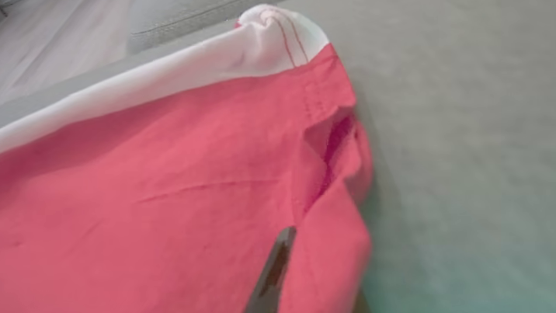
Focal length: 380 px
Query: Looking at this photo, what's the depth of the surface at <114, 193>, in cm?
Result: 16 centimetres
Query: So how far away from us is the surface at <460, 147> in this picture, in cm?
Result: 12 centimetres
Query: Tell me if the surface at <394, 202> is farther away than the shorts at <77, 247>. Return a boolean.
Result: false
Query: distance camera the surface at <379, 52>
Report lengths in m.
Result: 0.17 metres
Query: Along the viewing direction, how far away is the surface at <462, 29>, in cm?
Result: 16 centimetres
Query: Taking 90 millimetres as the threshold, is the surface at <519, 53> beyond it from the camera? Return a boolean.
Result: true
